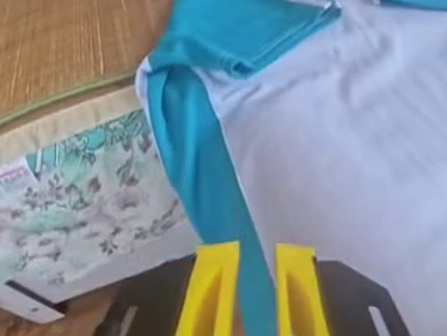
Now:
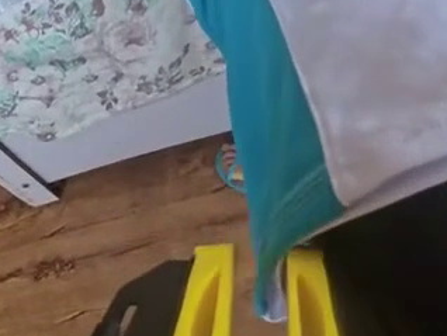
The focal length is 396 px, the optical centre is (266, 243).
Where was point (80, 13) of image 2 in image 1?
[79, 191]
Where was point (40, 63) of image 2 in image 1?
[45, 230]
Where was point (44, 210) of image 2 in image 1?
[52, 326]
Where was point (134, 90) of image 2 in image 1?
[131, 238]
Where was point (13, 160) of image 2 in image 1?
[21, 292]
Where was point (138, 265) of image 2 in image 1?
out of view
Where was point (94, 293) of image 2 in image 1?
out of view
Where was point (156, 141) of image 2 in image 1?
[153, 263]
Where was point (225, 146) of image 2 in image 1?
hidden
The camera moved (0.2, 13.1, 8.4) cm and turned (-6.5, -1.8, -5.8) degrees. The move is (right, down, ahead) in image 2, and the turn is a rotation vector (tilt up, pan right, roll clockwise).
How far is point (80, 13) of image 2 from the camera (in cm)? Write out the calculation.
Same point in image 1: (79, 191)
Lens distortion: too large to triangulate
Depth by eye ≈ 40.7 cm
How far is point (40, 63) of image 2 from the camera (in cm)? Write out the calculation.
Same point in image 1: (45, 230)
Lens distortion: too large to triangulate
Depth by eye ≈ 45.4 cm
